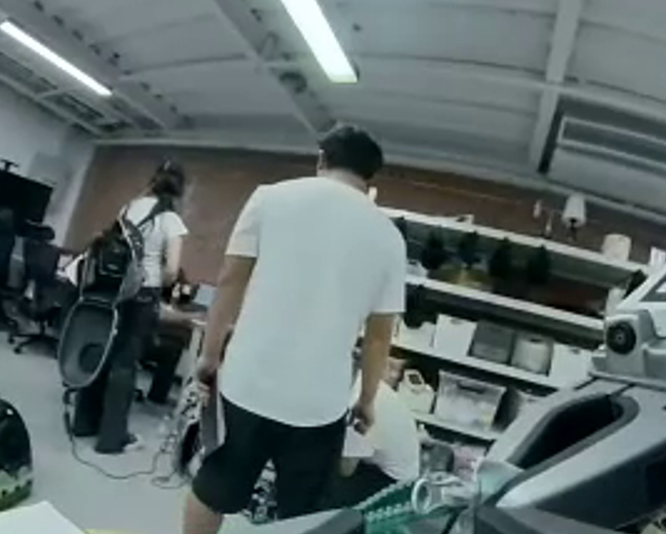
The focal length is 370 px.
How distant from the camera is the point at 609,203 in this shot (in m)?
2.63

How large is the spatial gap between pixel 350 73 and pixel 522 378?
224.8cm

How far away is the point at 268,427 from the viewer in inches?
41.84

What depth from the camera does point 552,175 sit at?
2.80 meters

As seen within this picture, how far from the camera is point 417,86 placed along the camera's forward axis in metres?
2.88

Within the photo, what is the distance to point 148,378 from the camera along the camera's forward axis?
3.22 metres

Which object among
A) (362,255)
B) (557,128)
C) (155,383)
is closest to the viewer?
(362,255)

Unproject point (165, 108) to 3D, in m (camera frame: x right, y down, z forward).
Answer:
(-2.067, -1.943, 4.525)

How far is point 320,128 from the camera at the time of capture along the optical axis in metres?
3.81

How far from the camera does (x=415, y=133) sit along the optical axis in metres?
3.60

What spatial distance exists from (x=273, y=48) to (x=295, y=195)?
2.35 metres

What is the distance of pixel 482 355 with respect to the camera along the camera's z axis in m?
2.26

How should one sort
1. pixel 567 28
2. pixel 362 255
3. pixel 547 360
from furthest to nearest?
1. pixel 547 360
2. pixel 567 28
3. pixel 362 255

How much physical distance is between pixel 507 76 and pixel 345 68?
1.02m

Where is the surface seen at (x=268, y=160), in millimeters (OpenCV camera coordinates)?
(-714, -1149, 4159)

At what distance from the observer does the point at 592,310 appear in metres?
2.19

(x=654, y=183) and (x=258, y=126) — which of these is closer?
(x=654, y=183)

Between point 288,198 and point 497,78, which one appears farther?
point 497,78

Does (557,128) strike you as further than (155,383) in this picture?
No

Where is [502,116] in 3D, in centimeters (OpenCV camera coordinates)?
(132.2, -127.6, 281.0)

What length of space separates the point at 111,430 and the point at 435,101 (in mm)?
3286

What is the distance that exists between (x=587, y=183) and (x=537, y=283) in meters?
1.21

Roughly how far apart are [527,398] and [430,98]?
2.46 meters
